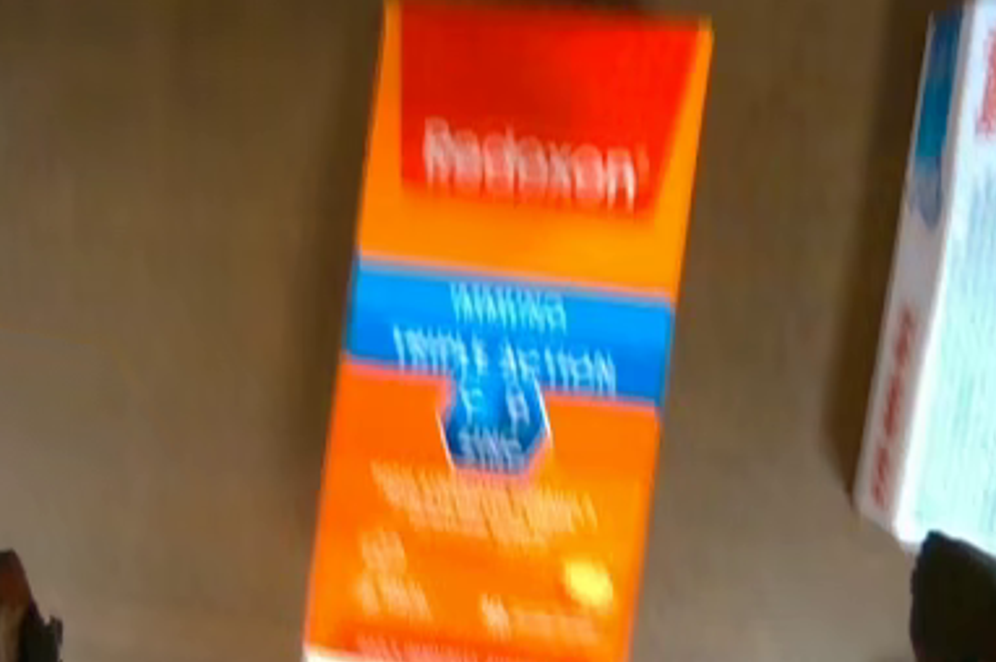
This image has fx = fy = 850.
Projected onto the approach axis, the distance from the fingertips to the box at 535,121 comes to 4 in.
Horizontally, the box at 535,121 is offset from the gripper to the right.
